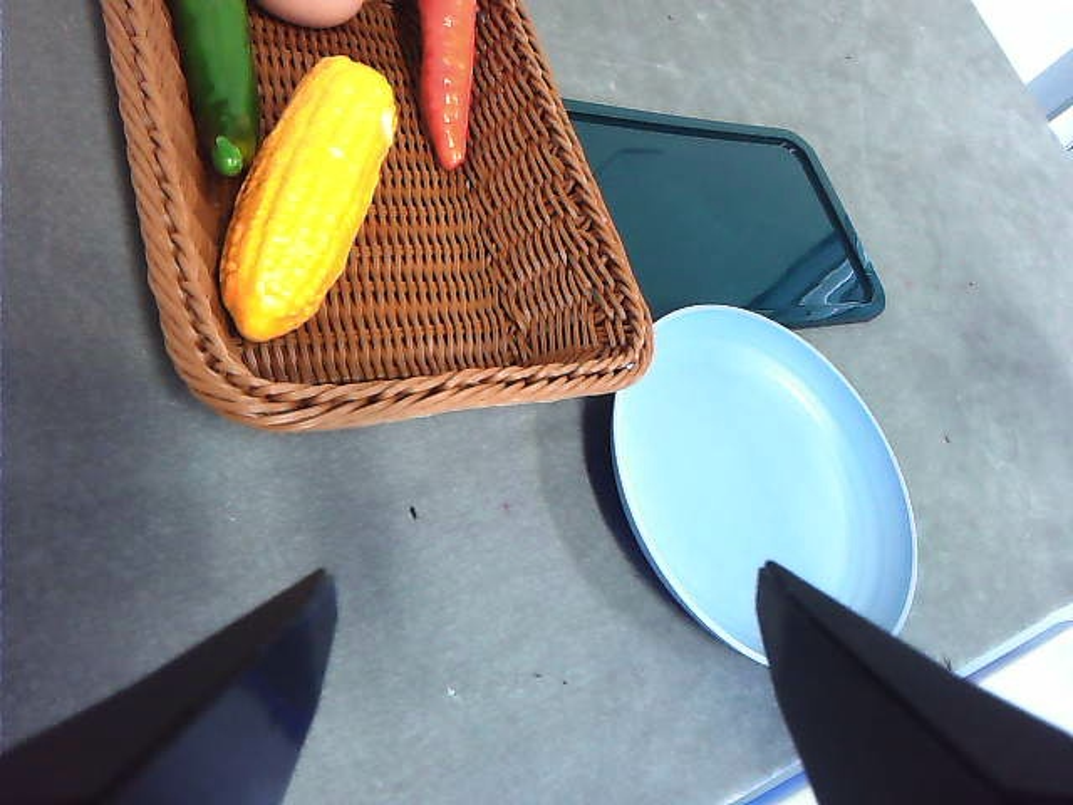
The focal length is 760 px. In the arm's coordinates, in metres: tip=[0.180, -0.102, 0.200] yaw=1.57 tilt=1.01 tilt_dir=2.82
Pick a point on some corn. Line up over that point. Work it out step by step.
Corn: at (305, 197)
Spot straight below the gripper: (316, 754)
Error right in the picture ≈ -0.046 m
Error up in the picture ≈ 0.181 m
Picture right, in the arm's axes = (cos(yaw), sin(yaw)) = (cos(1.57), sin(1.57)) = (0.001, 1.000)
Picture up, in the arm's axes = (-sin(yaw), cos(yaw)) = (-1.000, 0.001)
Move = error right * picture right + error up * picture up = -0.046 * (0.001, 1.000) + 0.181 * (-1.000, 0.001) = (-0.181, -0.046) m
Goal = tip + move = (0.180, -0.102) + (-0.181, -0.046) = (-0.001, -0.148) m
Length of the move = sqrt((-0.181)^2 + (-0.046)^2) = 0.187 m
Lined up to begin with (within 0.02 m)? 0.187 >= 0.02, so no
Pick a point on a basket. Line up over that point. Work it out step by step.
Basket: at (554, 252)
Spot straight below the gripper: (316, 754)
Error right in the picture ≈ 0.067 m
Error up in the picture ≈ 0.215 m
Picture right, in the arm's axes = (cos(yaw), sin(yaw)) = (cos(1.57), sin(1.57)) = (0.001, 1.000)
Picture up, in the arm's axes = (-sin(yaw), cos(yaw)) = (-1.000, 0.001)
Move = error right * picture right + error up * picture up = 0.067 * (0.001, 1.000) + 0.215 * (-1.000, 0.001) = (-0.215, 0.067) m
Goal = tip + move = (0.180, -0.102) + (-0.215, 0.067) = (-0.035, -0.035) m
Length of the move = sqrt((-0.215)^2 + 0.067^2) = 0.225 m
Lined up to begin with (within 0.02 m)? 0.225 >= 0.02, so no
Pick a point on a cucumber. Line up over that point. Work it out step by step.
Cucumber: at (220, 76)
Spot straight below the gripper: (316, 754)
Error right in the picture ≈ -0.089 m
Error up in the picture ≈ 0.246 m
Picture right, in the arm's axes = (cos(yaw), sin(yaw)) = (cos(1.57), sin(1.57)) = (0.001, 1.000)
Picture up, in the arm's axes = (-sin(yaw), cos(yaw)) = (-1.000, 0.001)
Move = error right * picture right + error up * picture up = -0.089 * (0.001, 1.000) + 0.246 * (-1.000, 0.001) = (-0.246, -0.089) m
Goal = tip + move = (0.180, -0.102) + (-0.246, -0.089) = (-0.066, -0.191) m
Length of the move = sqrt((-0.246)^2 + (-0.089)^2) = 0.262 m
Lined up to begin with (within 0.02 m)? 0.262 >= 0.02, so no
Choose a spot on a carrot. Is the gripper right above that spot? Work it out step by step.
Carrot: at (448, 69)
Spot straight below the gripper: (316, 754)
Error right in the picture ≈ 0.004 m
Error up in the picture ≈ 0.300 m
Picture right, in the arm's axes = (cos(yaw), sin(yaw)) = (cos(1.57), sin(1.57)) = (0.001, 1.000)
Picture up, in the arm's axes = (-sin(yaw), cos(yaw)) = (-1.000, 0.001)
Move = error right * picture right + error up * picture up = 0.004 * (0.001, 1.000) + 0.300 * (-1.000, 0.001) = (-0.300, 0.004) m
Goal = tip + move = (0.180, -0.102) + (-0.300, 0.004) = (-0.120, -0.098) m
Length of the move = sqrt((-0.300)^2 + 0.004^2) = 0.300 m
Lined up (within 0.02 m)? 0.300 >= 0.02, so no
